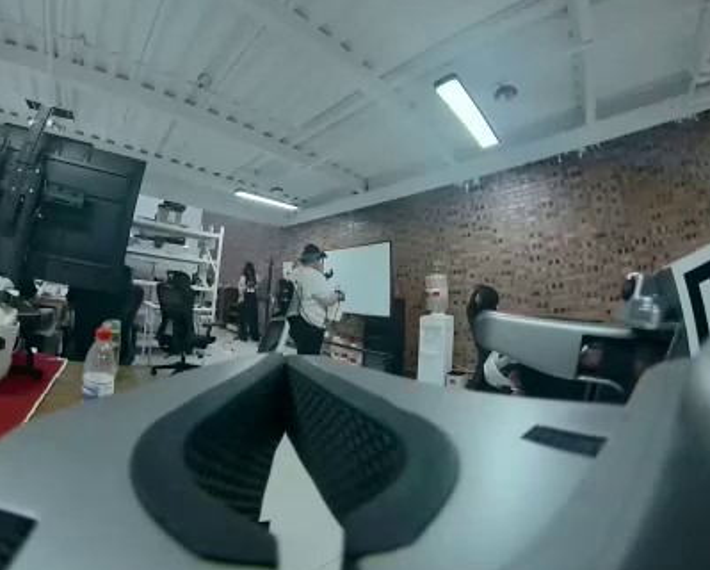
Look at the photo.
Query: Determine whether the spot at (x=143, y=13) or the spot at (x=369, y=300) is closer to the camera. Reply in plain English.
Result: Between the spot at (x=143, y=13) and the spot at (x=369, y=300), the lens is nearest to the spot at (x=143, y=13).
Query: which of the spot at (x=472, y=22) and the spot at (x=273, y=148) does the camera see from farther away
Reply in plain English.
Result: Of the pair the spot at (x=472, y=22) and the spot at (x=273, y=148), the one farther out is the spot at (x=273, y=148).
Query: What is the Euclidean distance between the spot at (x=143, y=13) and the spot at (x=155, y=75), in feet? Reply in plain English.
Result: A string stretched from the spot at (x=143, y=13) to the spot at (x=155, y=75) would measure 2.4 ft.
Query: Estimate the camera's range to the spot at (x=155, y=75). Report lengths in feet. Reply in plain English.
Result: The picture puts the spot at (x=155, y=75) at a depth of 5.0 ft.
Query: From where this photo was taken, how far away is the spot at (x=95, y=29), in feet? Reply in plain English.
Result: The spot at (x=95, y=29) is at a depth of 2.7 ft.
Query: What's the z-distance of the spot at (x=121, y=120) from the camera, in feet? Reply in plain English.
Result: Looking through the camera, the spot at (x=121, y=120) is about 6.7 ft away.
Query: Estimate, in the real 3D scene, the distance from the spot at (x=121, y=120) to the spot at (x=472, y=22). Report lengths in feet. Reply in plain English.
Result: The segment joining the spot at (x=121, y=120) and the spot at (x=472, y=22) has a length of 12.7 ft.
